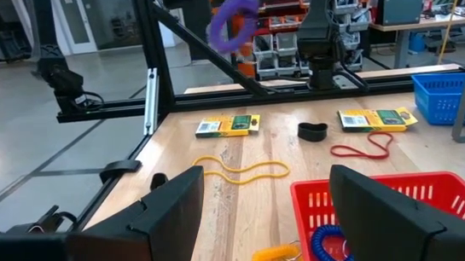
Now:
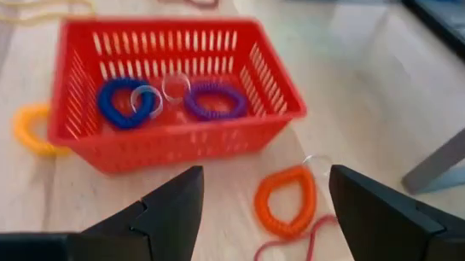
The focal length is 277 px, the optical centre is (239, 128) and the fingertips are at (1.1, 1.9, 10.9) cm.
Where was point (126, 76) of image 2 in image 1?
[329, 224]
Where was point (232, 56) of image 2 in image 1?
[429, 204]
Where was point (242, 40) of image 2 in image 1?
[439, 190]
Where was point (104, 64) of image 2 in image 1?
[313, 215]
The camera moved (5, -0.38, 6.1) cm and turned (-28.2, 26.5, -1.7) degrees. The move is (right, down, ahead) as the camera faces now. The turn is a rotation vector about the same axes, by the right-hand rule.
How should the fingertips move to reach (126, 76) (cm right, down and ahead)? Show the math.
Same point in image 1: (329, 224)
Lens distortion: small
Corrected for the turn = (329, 224) rotated by (28.2, -26.5, 1.7) degrees = (193, 81)
Parallax in x = 193 - 126 = 67 px
Pixels from centre = 193 - 239 = -46 px
Depth = (focal length * move right - pixels from centre * move ahead) / parallax = (277 * 5 - (-46) * 6.1) / 67 = (1385 - (-280.6)) / 67 = 1665.6 / 67 = 24.9 cm
Right of the camera = (x - centre x) * depth / focal length = (126 - 239) * 24.9 / 277 = -10.2 cm
Down from the camera = (y - centre y) * depth / focal length = (76 - 128) * 24.9 / 277 = -4.7 cm
From the fingertips = (right, down, depth) - fingertips = (-10.2, -4.7, 24.9) - (1.1, 1.9, 10.9) = (-11.3, -6.6, 14.0) cm
Between the fingers? no
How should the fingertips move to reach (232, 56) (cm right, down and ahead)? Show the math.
Same point in image 1: (429, 204)
Lens distortion: small
Corrected for the turn = (429, 204) rotated by (28.2, -26.5, 1.7) degrees = (275, 64)
Parallax in x = 275 - 232 = 43 px
Pixels from centre = 275 - 239 = 36 px
Depth = (focal length * move right - pixels from centre * move ahead) / parallax = (277 * 5 - 36 * 6.1) / 43 = (1385 - 219.6) / 43 = 1165.4 / 43 = 27.1 cm
Right of the camera = (x - centre x) * depth / focal length = (232 - 239) * 27.1 / 277 = -0.7 cm
Down from the camera = (y - centre y) * depth / focal length = (56 - 128) * 27.1 / 277 = -7.0 cm
From the fingertips = (right, down, depth) - fingertips = (-0.7, -7.0, 27.1) - (1.1, 1.9, 10.9) = (-1.8, -8.9, 16.2) cm
Between the fingers? no
